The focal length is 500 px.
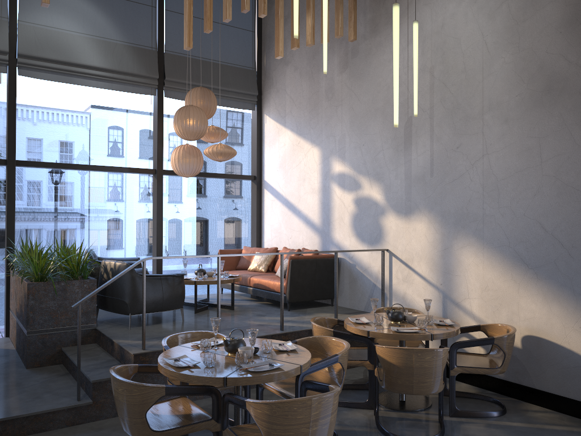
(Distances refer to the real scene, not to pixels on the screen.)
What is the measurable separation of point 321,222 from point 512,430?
4.03 m

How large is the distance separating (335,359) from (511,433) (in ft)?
5.41

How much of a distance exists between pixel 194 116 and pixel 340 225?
8.26 ft

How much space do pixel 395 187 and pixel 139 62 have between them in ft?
14.6

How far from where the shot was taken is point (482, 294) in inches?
207

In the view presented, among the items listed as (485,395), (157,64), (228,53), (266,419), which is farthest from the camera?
(228,53)

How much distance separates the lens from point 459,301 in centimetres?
549

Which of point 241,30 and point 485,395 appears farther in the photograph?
point 241,30

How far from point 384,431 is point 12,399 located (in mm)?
3178

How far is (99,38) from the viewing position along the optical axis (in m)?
7.48

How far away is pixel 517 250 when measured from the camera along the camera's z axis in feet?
16.2

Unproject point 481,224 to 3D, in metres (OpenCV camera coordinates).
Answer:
(2.00, 0.07, 5.28)

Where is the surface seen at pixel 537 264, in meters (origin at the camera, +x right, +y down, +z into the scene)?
(2.34, 0.44, 4.77)

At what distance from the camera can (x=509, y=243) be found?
5.01 metres

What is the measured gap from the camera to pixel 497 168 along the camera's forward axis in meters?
5.12

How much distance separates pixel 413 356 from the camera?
3846mm

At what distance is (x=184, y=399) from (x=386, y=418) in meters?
1.84

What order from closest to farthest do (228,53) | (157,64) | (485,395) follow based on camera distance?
(485,395) → (157,64) → (228,53)

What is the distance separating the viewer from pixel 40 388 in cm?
466

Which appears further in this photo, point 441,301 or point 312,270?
point 312,270

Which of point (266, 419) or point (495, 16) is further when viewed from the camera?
point (495, 16)

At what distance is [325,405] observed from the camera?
2.80 m

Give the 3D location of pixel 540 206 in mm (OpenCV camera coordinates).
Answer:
(2361, -110, 4754)
